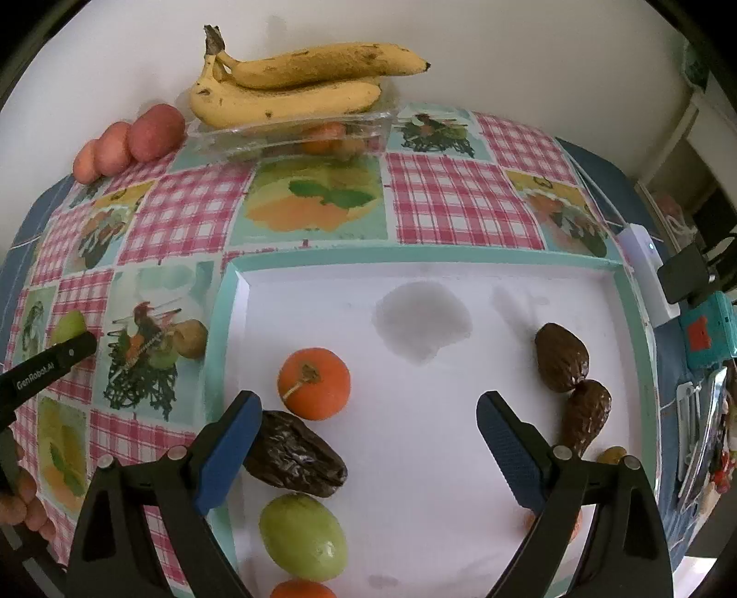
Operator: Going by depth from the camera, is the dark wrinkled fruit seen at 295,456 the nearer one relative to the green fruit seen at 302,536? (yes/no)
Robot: no
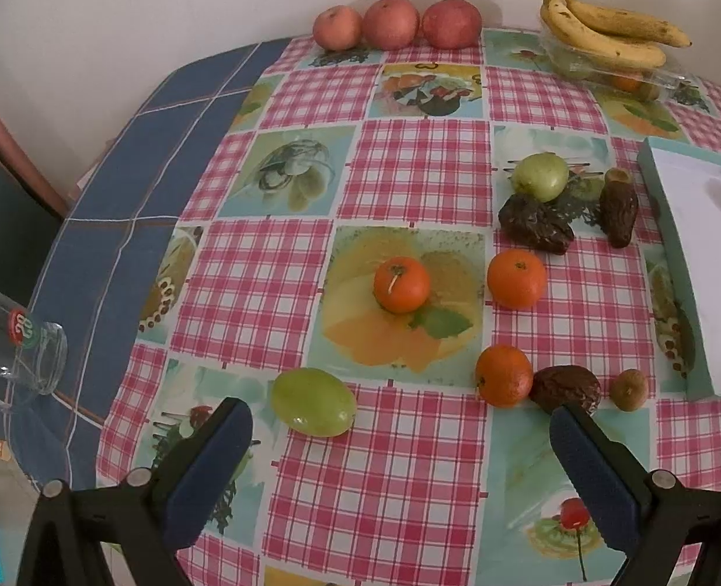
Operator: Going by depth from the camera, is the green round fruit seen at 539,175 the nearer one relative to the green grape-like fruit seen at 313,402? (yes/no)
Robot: no
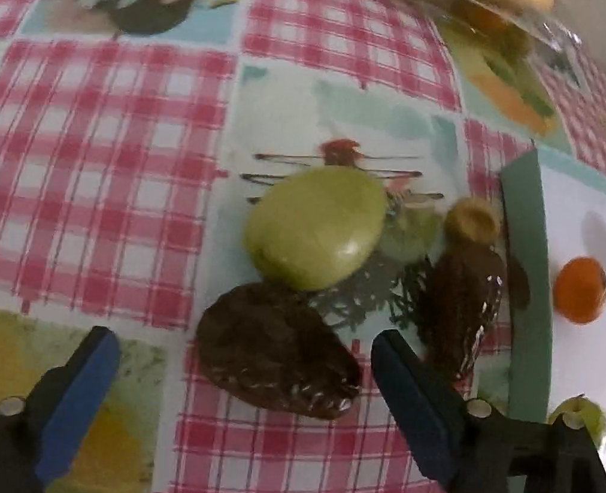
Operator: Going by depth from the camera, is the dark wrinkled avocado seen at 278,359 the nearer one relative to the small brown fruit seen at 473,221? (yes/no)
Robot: yes
